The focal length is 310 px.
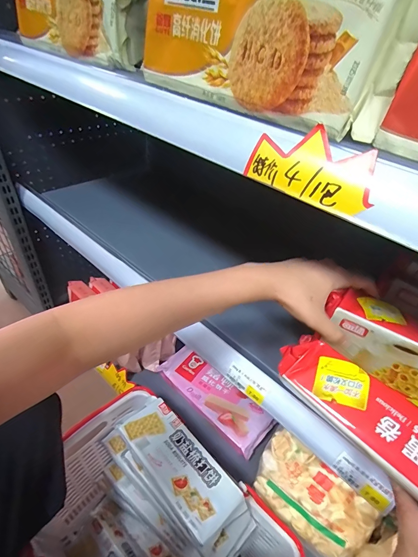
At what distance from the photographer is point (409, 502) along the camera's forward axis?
0.26 metres

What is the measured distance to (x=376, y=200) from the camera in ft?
0.72

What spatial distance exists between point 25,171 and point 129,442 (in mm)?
658

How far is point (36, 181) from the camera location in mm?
793

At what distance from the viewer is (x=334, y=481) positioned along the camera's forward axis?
554mm

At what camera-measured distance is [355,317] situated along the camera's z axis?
33.1 cm

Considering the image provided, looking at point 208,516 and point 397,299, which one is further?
point 208,516

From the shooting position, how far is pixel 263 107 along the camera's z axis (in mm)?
265

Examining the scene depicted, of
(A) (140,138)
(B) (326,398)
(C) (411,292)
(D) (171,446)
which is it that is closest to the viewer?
(B) (326,398)

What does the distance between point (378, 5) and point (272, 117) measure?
0.09m

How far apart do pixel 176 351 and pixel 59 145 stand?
2.016 feet

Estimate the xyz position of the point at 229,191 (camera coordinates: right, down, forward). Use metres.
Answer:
(0.061, -0.260, 0.942)

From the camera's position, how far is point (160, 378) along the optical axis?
2.548 feet

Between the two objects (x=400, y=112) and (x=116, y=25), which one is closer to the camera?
(x=400, y=112)

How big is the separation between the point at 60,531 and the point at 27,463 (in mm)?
327

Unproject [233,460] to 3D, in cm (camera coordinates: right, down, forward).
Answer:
(5.2, 39.0, 66.1)

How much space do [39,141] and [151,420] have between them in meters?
0.67

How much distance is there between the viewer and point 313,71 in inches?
9.15

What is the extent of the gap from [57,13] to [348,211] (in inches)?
17.01

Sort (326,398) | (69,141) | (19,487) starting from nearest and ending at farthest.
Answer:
(326,398) → (19,487) → (69,141)

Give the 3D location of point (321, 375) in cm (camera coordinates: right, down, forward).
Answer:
(10.2, 8.8, 28.3)

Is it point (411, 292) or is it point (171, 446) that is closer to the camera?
point (411, 292)

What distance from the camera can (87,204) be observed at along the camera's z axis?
2.587 ft
